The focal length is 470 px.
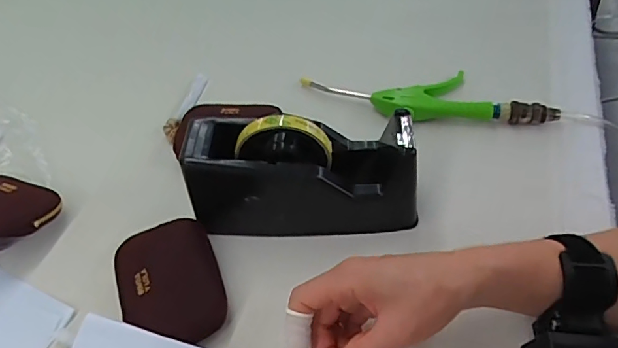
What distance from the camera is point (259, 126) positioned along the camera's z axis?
37.7 centimetres

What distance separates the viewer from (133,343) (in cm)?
34.9

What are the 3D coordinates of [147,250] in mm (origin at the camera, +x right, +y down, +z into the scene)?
(-138, 65, 400)

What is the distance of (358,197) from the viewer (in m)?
0.40

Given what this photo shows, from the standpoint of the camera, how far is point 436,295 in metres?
0.29

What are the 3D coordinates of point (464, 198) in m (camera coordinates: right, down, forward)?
(0.153, 0.024, 0.461)

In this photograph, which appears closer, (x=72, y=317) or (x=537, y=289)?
(x=537, y=289)

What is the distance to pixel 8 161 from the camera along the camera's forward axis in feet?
1.68

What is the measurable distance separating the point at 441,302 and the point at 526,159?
0.25 metres

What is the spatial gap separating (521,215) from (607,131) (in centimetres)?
15.1

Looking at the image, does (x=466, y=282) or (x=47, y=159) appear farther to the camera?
(x=47, y=159)

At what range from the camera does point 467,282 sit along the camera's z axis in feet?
0.97

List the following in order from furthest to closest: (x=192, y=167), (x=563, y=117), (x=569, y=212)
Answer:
1. (x=563, y=117)
2. (x=569, y=212)
3. (x=192, y=167)

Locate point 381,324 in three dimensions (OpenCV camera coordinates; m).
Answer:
(0.046, 0.094, 0.292)

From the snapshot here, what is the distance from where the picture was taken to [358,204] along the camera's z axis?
40.0 centimetres

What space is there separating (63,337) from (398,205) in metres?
0.29

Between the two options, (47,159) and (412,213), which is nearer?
(412,213)

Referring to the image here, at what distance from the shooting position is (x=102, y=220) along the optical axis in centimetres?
45.5

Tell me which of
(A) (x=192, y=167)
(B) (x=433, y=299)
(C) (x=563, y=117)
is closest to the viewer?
(B) (x=433, y=299)

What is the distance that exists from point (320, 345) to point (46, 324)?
23.3 centimetres

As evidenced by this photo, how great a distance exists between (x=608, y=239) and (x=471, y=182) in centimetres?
15.5

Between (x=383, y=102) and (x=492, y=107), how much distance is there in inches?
4.43

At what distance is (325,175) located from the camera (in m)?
0.38
